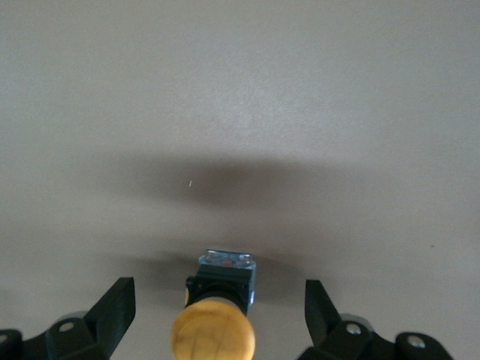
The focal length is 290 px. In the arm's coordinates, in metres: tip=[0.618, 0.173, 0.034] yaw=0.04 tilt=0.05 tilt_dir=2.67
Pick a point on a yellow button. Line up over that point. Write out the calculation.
Yellow button: at (215, 322)
Spot straight below the gripper: (222, 286)
Gap right in the image ≈ 0.000 m
Gap up in the image ≈ 0.000 m
Image right, in the arm's axes = (cos(yaw), sin(yaw)) = (cos(0.04), sin(0.04)) = (0.999, 0.040)
Image up, in the arm's axes = (-sin(yaw), cos(yaw)) = (-0.040, 0.999)
Move = gap right * image right + gap up * image up = 0.000 * (0.999, 0.040) + 0.000 * (-0.040, 0.999) = (0.000, 0.000) m
Target = tip + move = (0.618, 0.173) + (0.000, 0.000) = (0.618, 0.173) m
Length of the move = sqrt(0.000^2 + 0.000^2) = 0.000 m
Lined up already (within 0.02 m)? 0.000 < 0.02, so yes
